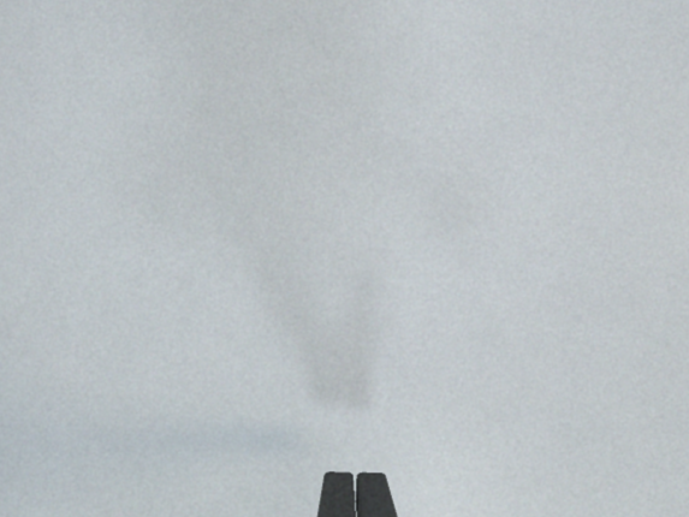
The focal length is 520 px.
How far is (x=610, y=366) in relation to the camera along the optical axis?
0.171 meters

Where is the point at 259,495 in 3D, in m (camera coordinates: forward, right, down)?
(0.187, -0.030, 0.084)

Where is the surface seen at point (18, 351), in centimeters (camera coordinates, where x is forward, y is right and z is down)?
(17.6, -11.1, 3.2)

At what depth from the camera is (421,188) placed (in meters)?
0.158

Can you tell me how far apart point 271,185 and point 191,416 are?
0.085 meters

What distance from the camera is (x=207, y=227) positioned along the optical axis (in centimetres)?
16.3

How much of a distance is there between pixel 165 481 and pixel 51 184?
110mm

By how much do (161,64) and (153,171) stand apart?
32 millimetres

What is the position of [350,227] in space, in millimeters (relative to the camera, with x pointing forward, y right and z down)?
(162, 2, -10)

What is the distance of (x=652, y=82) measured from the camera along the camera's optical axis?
0.490 ft

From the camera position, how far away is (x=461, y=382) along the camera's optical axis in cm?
17.4

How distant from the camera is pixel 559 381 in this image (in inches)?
6.79

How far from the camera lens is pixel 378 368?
0.568ft

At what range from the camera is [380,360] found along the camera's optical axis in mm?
172

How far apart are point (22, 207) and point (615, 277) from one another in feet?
0.613

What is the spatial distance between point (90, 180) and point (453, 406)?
0.452 ft

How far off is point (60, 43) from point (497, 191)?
0.137 meters

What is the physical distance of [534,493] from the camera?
18.3cm
